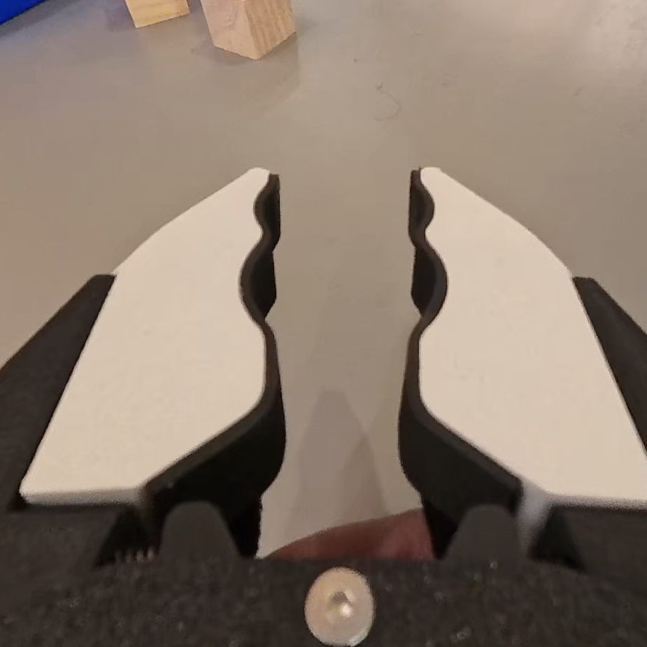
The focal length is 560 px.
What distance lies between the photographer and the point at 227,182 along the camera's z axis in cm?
26.8

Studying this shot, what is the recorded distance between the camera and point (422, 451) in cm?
7.6

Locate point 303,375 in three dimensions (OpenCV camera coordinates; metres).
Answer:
(-0.006, 0.017, 0.207)

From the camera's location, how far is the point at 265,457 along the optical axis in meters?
0.078

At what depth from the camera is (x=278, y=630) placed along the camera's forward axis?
0.054m

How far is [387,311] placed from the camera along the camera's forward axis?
0.216 metres

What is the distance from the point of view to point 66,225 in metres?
0.265

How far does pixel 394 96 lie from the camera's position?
29.0cm

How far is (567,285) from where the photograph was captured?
0.090 metres

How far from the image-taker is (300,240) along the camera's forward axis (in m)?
0.242
